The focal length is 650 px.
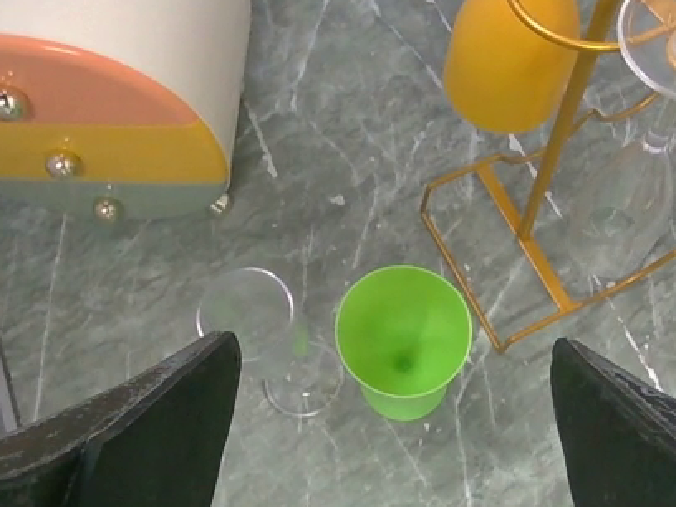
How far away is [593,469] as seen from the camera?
118 millimetres

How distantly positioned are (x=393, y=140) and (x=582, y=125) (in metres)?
0.185

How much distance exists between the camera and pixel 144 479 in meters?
0.105

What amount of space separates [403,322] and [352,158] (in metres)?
0.212

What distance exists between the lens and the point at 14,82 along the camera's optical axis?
1.375 feet

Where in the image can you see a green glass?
[401, 340]

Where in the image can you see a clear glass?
[249,322]

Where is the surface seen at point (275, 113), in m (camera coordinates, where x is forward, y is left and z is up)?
(0.652, 0.060, 0.138)

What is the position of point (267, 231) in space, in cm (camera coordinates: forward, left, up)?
(60.8, 6.4, 2.0)

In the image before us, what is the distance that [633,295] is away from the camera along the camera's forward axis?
0.550 metres

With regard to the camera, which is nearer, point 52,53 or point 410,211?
point 52,53

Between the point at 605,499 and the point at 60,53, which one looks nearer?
the point at 605,499

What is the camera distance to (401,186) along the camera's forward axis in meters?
0.611

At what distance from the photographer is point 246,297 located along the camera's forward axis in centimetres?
37.3

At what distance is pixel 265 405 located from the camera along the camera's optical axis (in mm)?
551

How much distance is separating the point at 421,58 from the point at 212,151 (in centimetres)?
27.8

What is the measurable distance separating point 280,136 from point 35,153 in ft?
0.737

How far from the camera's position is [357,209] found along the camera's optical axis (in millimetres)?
607

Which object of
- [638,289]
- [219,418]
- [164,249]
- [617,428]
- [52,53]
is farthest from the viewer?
[164,249]
